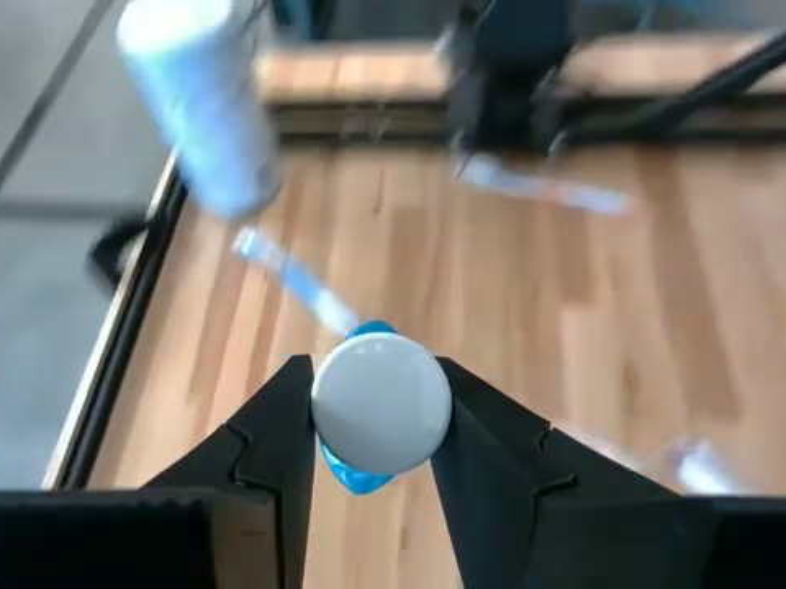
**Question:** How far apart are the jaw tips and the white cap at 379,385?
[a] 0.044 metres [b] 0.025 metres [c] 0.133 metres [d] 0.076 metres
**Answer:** b

